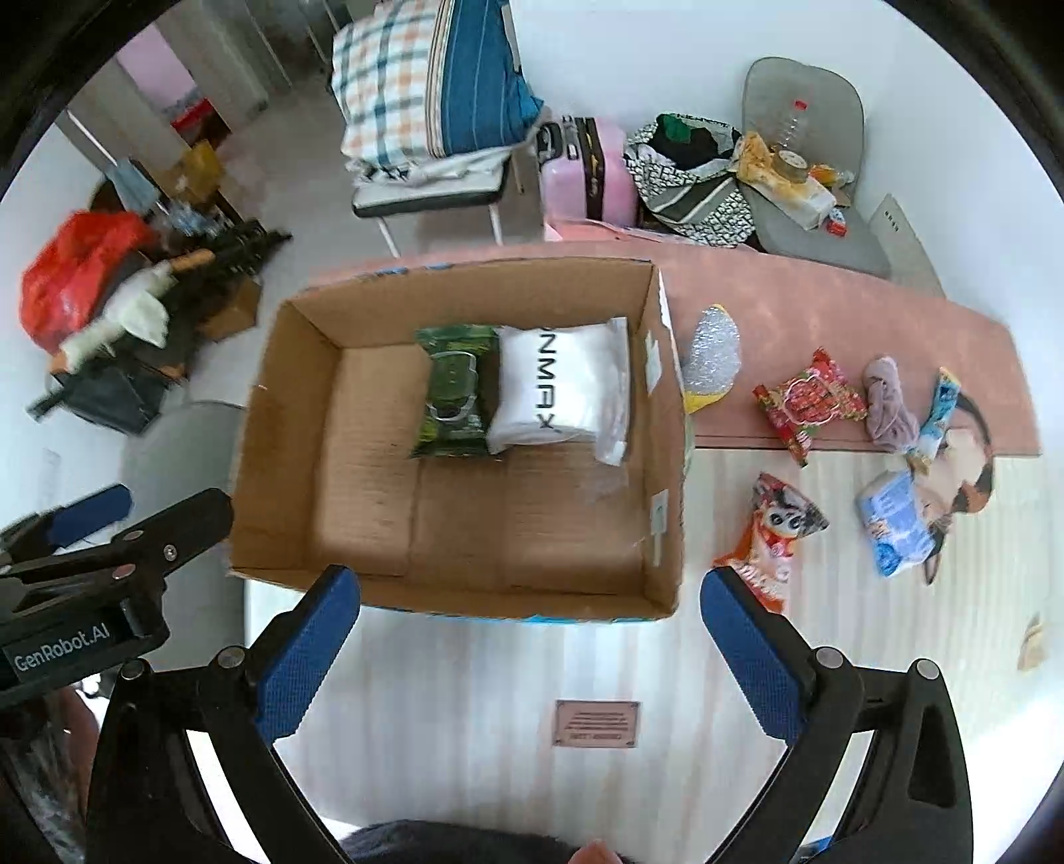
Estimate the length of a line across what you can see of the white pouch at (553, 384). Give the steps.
Physical size ≈ 10.4 cm
Edge pixels: (500, 379), (629, 392)
Size in pixels = √((629 − 500)² + (392 − 379)²) = 130 px
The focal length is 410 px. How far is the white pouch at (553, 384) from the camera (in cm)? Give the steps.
Distance = focal length × physical size ÷ size in pixels = 410 × 10.4 ÷ 130 = 32.8 cm
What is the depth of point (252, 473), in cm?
29.4
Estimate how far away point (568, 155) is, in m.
0.770
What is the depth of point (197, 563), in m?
0.340
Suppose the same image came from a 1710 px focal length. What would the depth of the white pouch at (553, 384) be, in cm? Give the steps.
Distance = focal length × physical size ÷ size in pixels = 1710 × 10.4 ÷ 130 = 136.8 cm
